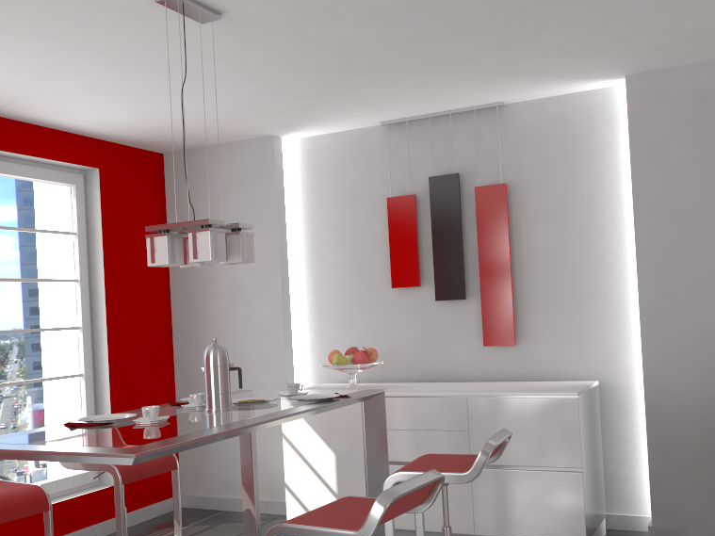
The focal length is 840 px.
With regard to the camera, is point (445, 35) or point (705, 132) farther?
point (705, 132)

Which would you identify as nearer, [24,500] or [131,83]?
[24,500]

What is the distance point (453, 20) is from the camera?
3687 mm

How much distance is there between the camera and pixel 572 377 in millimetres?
5050

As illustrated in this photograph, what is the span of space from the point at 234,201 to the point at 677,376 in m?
3.10

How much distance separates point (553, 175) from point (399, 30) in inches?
69.2

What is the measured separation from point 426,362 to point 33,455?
333 centimetres

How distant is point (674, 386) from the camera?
4.60 m

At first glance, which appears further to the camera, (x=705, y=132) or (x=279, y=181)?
(x=279, y=181)

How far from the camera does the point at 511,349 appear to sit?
521 cm

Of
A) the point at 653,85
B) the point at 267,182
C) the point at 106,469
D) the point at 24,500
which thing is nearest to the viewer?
the point at 24,500

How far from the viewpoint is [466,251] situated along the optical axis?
5.35 meters

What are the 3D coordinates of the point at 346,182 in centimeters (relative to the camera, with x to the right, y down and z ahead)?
(-8, -58, 574)

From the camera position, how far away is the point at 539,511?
4430 mm

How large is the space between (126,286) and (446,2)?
10.5 ft

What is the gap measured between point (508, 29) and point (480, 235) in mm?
1650

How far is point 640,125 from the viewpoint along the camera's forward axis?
15.5ft

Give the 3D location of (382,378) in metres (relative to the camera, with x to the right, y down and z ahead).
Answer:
(0.17, 0.74, 5.59)

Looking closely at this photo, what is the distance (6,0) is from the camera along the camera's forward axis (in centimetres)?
315

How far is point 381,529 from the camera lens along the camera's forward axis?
374cm

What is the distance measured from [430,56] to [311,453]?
241 cm

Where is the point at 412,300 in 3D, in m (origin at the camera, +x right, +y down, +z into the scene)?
(0.36, 0.21, 5.51)

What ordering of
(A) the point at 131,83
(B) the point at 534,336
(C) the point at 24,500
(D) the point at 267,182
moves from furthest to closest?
(D) the point at 267,182 → (B) the point at 534,336 → (A) the point at 131,83 → (C) the point at 24,500
